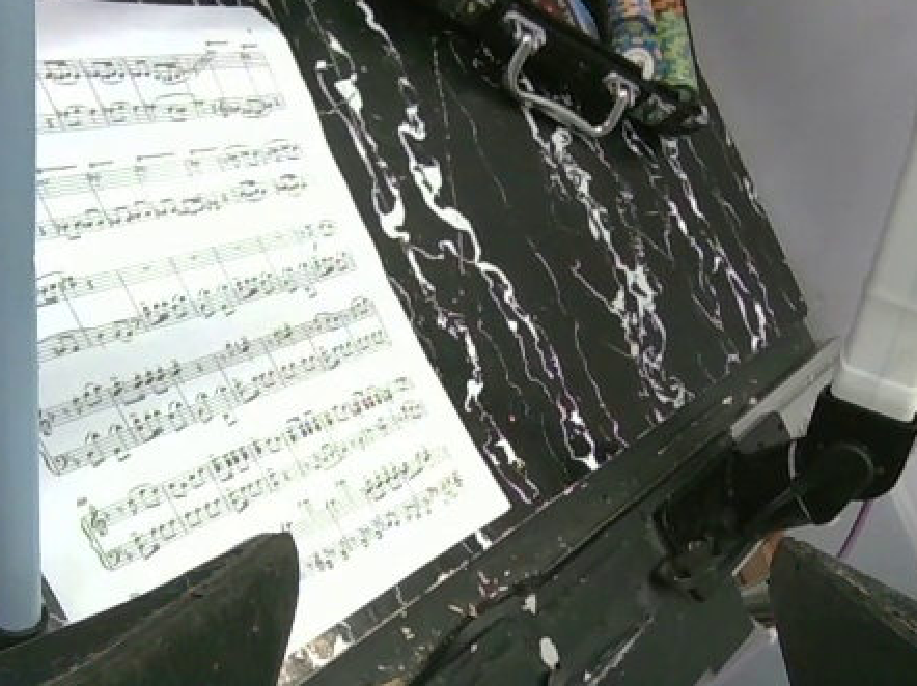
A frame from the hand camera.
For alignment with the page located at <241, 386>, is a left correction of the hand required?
yes

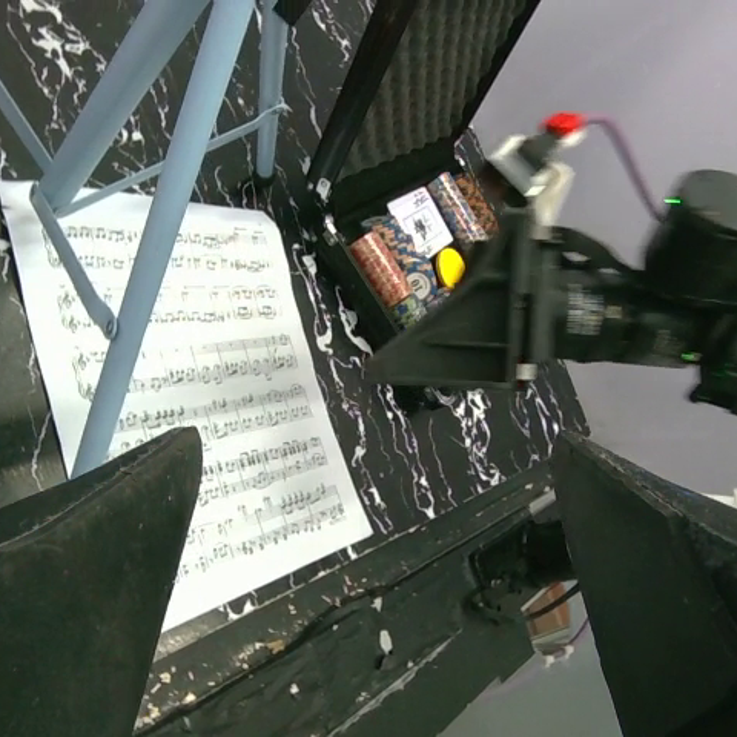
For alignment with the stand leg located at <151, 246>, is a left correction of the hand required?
yes

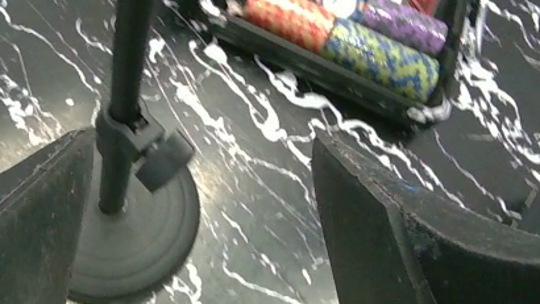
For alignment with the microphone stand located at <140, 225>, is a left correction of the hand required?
yes

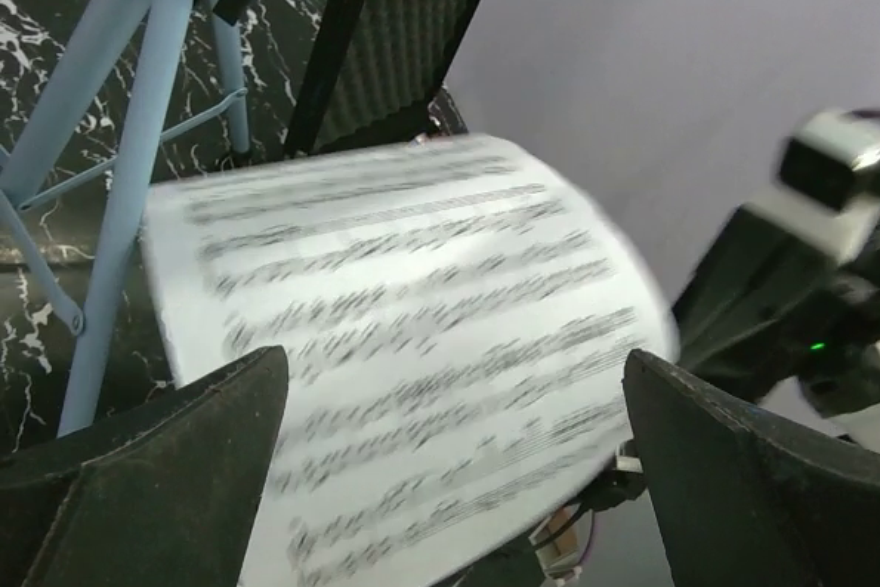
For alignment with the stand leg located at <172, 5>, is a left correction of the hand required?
yes

